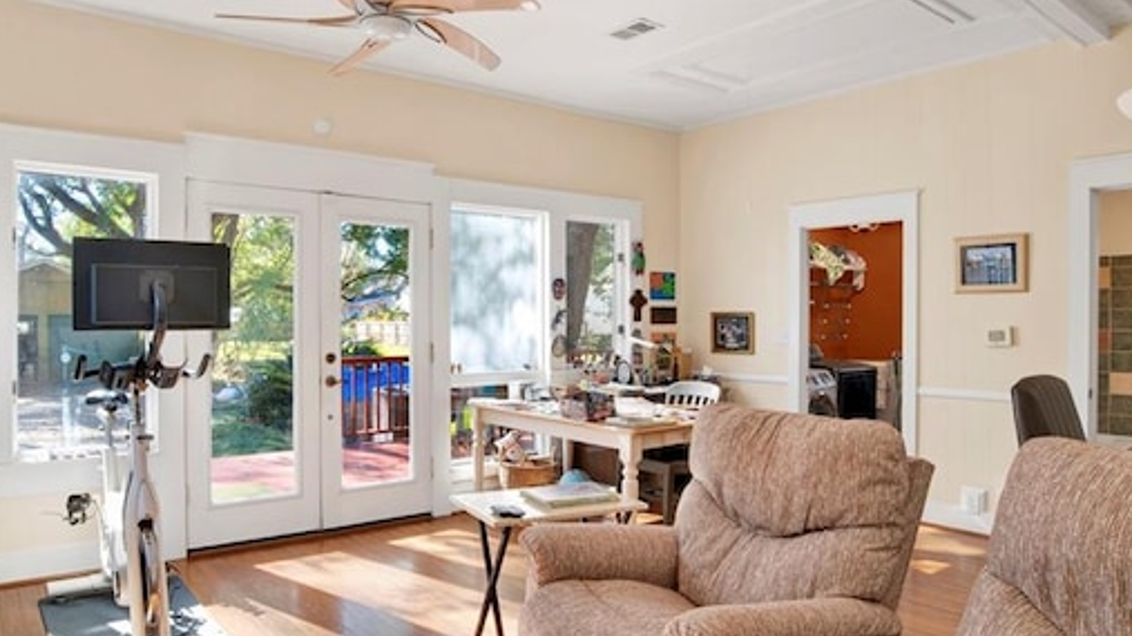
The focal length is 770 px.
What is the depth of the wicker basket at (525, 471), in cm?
518.8
